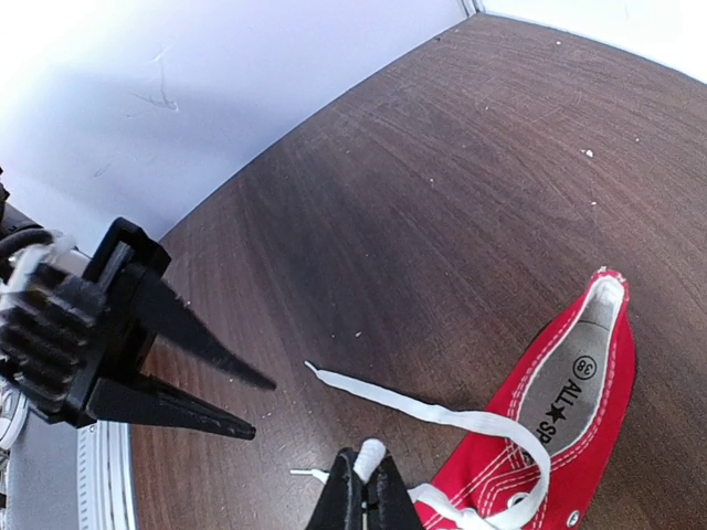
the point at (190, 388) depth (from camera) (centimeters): 32.4
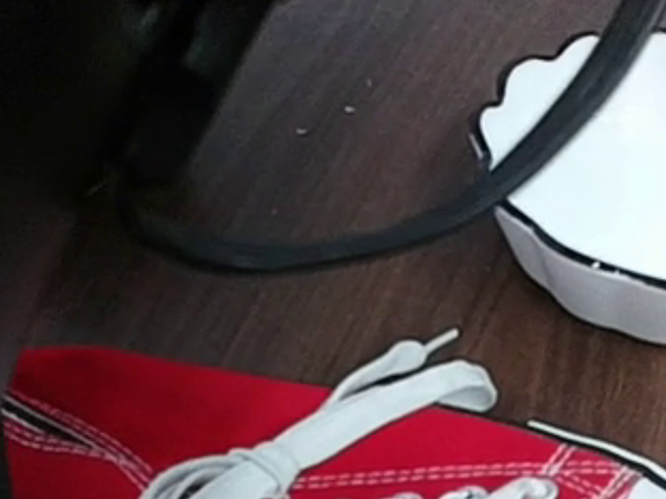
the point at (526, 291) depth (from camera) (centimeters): 24.5
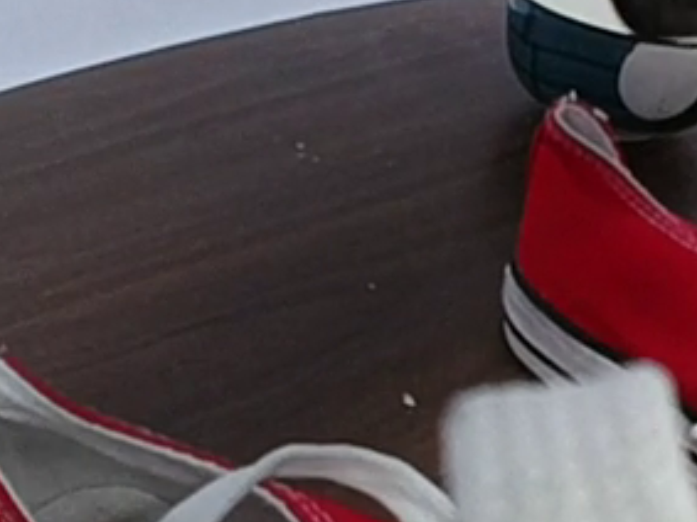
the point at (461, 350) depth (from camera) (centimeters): 25.3
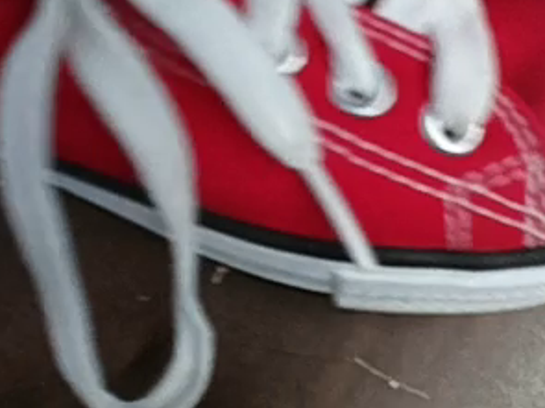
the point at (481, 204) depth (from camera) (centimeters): 9.9
